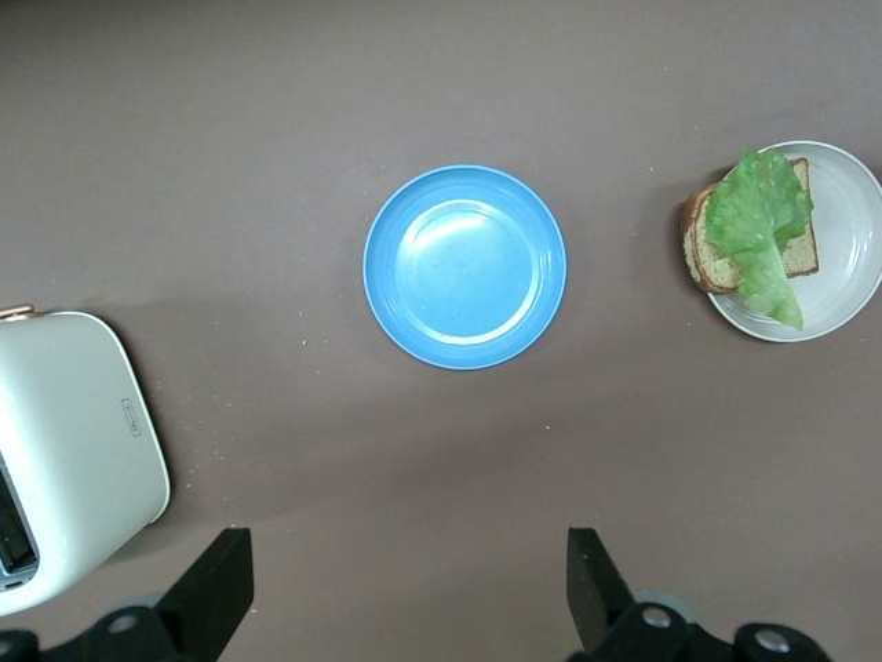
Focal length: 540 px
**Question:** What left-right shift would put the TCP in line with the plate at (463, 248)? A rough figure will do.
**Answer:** Just about 3cm right.

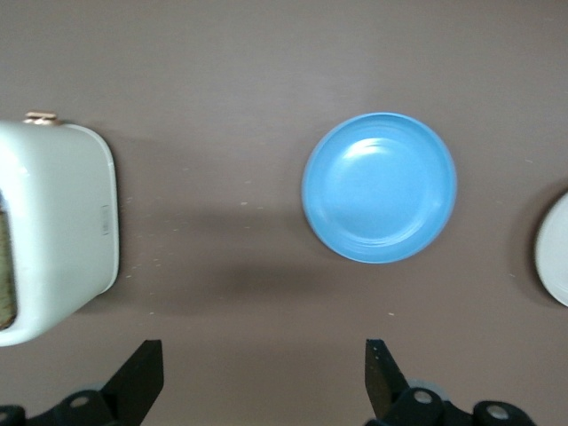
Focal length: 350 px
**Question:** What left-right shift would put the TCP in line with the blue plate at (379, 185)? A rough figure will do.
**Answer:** Just about 13cm right.

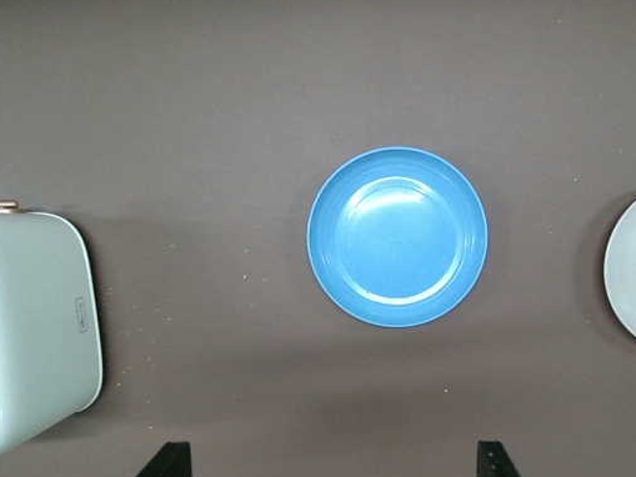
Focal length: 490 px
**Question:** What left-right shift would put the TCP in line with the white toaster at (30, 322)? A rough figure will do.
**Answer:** Just about 30cm left.

